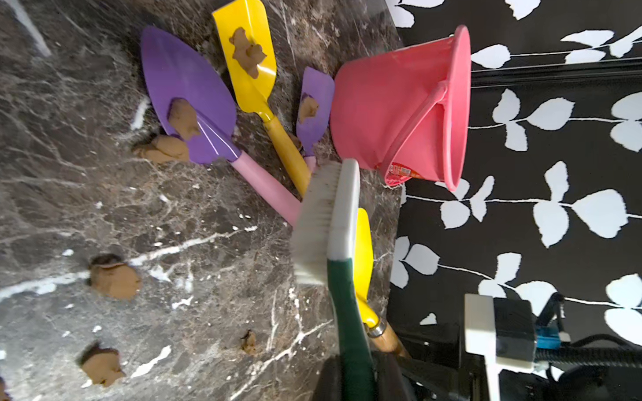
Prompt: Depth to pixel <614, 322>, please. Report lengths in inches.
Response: ~23.1 inches

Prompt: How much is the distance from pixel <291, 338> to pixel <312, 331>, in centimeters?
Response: ~5.3 centimeters

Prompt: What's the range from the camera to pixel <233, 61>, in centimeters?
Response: ~28.1 centimeters

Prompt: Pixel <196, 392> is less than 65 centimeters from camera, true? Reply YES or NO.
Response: YES

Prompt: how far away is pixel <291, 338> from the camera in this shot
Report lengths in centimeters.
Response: ~41.3 centimeters

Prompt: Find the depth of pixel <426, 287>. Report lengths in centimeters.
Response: ~80.6 centimeters

